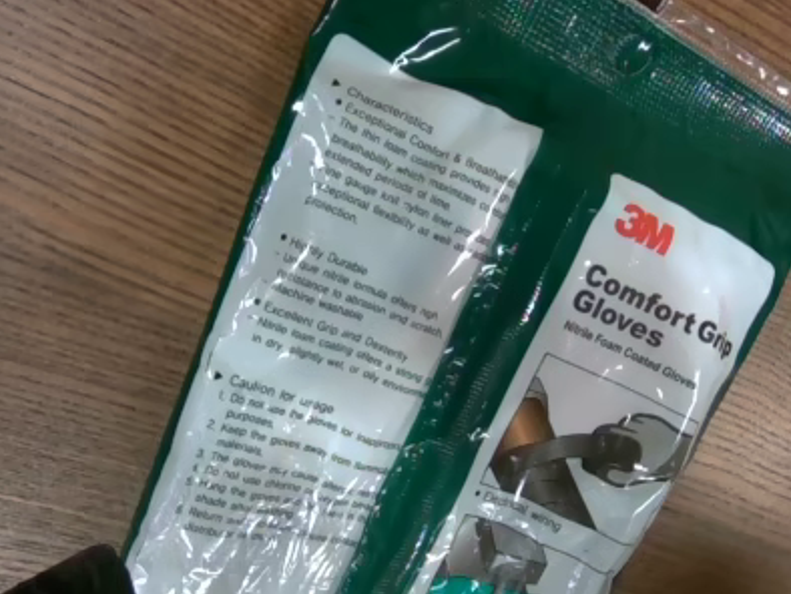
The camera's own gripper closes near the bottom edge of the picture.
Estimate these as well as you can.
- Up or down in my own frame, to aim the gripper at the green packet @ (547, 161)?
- Up
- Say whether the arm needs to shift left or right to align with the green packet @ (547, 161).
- Right
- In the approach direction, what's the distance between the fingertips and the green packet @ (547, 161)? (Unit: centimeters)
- 8.5 centimeters
